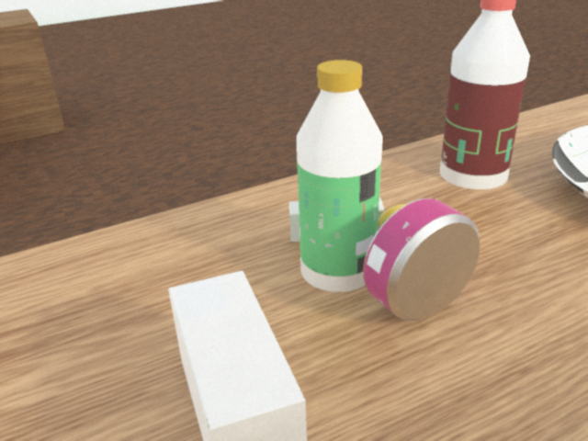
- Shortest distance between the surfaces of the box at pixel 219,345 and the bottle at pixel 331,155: 79 millimetres
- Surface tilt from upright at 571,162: 57 deg
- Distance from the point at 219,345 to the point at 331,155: 152 millimetres
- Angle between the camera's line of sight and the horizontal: 32 deg
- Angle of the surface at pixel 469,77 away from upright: 0 deg
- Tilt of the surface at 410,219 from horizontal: 21 deg
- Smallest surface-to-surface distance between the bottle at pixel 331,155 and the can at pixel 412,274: 24 millimetres
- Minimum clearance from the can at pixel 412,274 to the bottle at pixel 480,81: 156 millimetres
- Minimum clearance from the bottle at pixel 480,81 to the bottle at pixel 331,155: 157 millimetres
